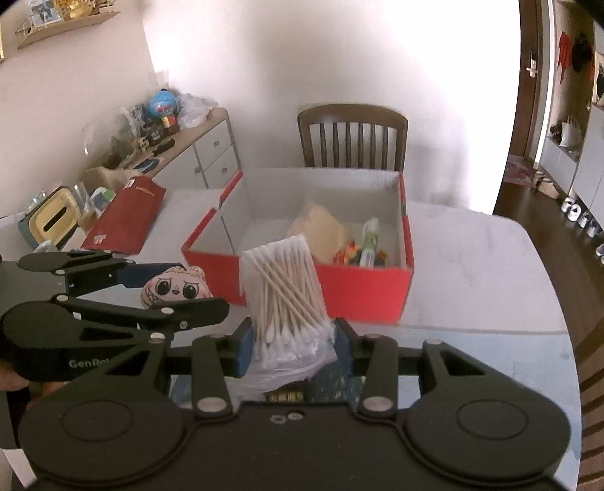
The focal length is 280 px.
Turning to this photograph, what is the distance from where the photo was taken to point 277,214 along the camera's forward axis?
1.725 ft

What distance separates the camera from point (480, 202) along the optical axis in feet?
3.769

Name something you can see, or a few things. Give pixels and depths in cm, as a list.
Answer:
- open red cardboard box (362, 291): 30.5 cm

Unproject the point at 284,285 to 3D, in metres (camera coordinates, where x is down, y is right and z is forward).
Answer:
(0.015, -0.006, 0.144)

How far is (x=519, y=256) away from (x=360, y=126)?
87.7 centimetres

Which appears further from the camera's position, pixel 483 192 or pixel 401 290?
pixel 483 192

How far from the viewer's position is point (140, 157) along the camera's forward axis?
914 mm

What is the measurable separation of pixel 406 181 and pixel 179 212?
1.006 meters

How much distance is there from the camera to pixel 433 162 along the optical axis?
1093 millimetres

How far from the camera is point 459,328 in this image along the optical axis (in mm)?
319

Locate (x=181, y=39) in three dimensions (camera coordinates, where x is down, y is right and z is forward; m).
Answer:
(-0.979, -0.517, 0.897)

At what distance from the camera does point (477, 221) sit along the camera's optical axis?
45.9 cm

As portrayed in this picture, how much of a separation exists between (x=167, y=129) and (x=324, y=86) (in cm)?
69.5

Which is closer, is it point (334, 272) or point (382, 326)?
point (334, 272)

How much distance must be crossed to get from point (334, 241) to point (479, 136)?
40.12 inches

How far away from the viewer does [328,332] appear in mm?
131

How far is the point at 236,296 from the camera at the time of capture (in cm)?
38.1

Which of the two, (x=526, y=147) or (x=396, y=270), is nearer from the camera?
(x=396, y=270)
